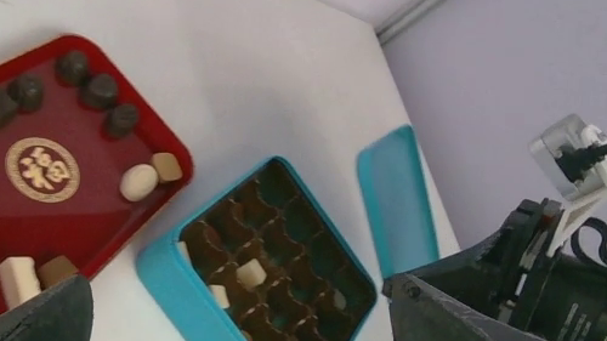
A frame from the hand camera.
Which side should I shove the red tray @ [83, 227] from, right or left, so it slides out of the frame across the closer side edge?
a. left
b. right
b
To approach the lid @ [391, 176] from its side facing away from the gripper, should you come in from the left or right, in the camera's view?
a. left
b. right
b
